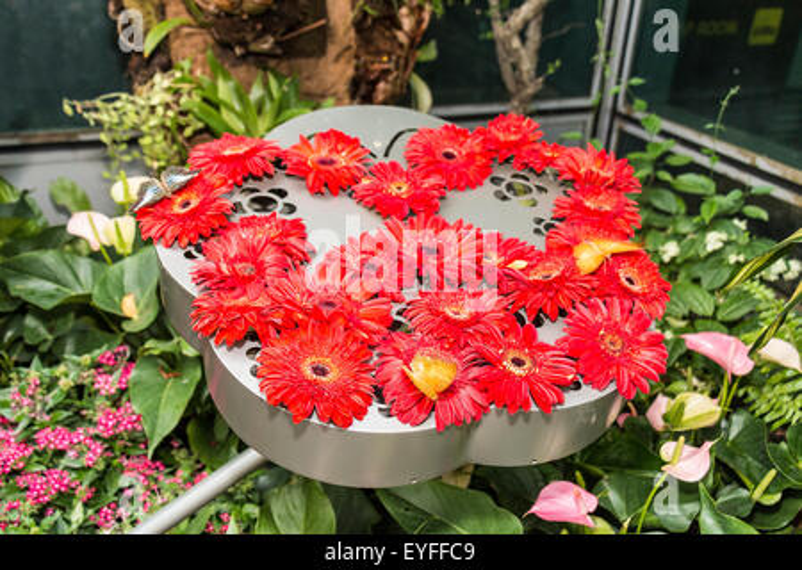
For this photo, is the green leaf near [446, 510] or the surface at [236, 396] closer to the camera?
The surface at [236, 396] is the nearer one.
What depth would a depth sensor at the camera report for the red gerbera flower near [330, 307]? No need to be exact.
It's roughly 68 cm from the lens.
What's the depth of the heart-shaped flower arrangement near [423, 278] in this frame? No need to be exact.
It's about 74 cm away.
Say the depth of the pink anthurium flower near [565, 503]. No need to be exact.
Somewhere near 76 cm.
From the camera, how far is the surface at [148, 407]? No need to be exact.
Looks like 91 cm.
Does the surface at [346, 214] fall at a range of less than 200 cm from the camera?
yes
Depth to the surface at [262, 271], please. No need to be exact.
I'd say 72 cm.
